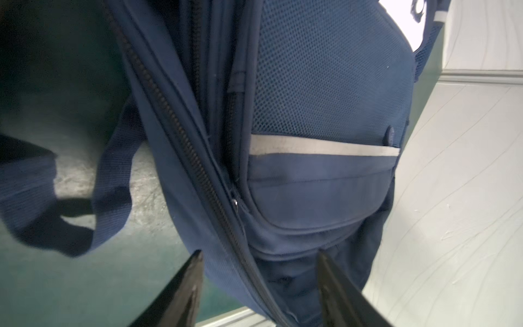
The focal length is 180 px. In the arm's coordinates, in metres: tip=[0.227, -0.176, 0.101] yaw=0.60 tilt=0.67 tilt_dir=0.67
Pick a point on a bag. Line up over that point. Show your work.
Bag: pixel (267, 105)
Going straight down, the gripper lands at: (191, 184)
Offset right in the picture: about 0.023 m
Offset up in the picture: about 0.070 m
Picture right, in the arm's axes = (cos(yaw), sin(yaw)) = (cos(0.60), sin(0.60)) = (0.825, 0.565)
Picture up, in the arm's axes = (-sin(yaw), cos(yaw)) = (-0.565, 0.825)
Move = offset right * picture right + offset up * picture up = 0.023 * (0.825, 0.565) + 0.070 * (-0.565, 0.825) = (-0.021, 0.071) m
Target = tip + move = (0.227, -0.176) + (-0.021, 0.071) = (0.206, -0.105) m
Distance to move = sqrt((-0.021)^2 + 0.071^2) = 0.074 m
Lined up before moving (within 0.02 m)? 0.074 >= 0.02, so no
